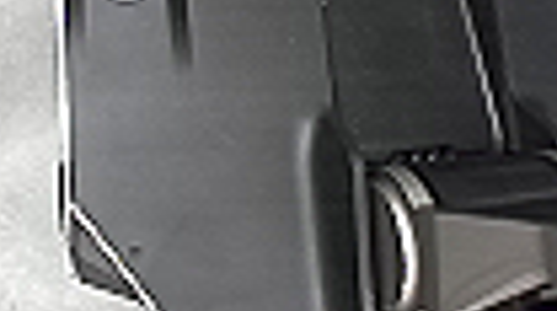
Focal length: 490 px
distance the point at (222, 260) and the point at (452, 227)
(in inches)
Close to 7.2 in.
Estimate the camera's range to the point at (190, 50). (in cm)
Around 41.7 cm.
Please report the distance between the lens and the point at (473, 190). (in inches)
Estimated at 14.4 in.
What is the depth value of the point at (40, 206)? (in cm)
Looks like 68.6 cm.
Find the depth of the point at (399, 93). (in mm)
Close to 490 mm.
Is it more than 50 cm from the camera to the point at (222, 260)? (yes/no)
no
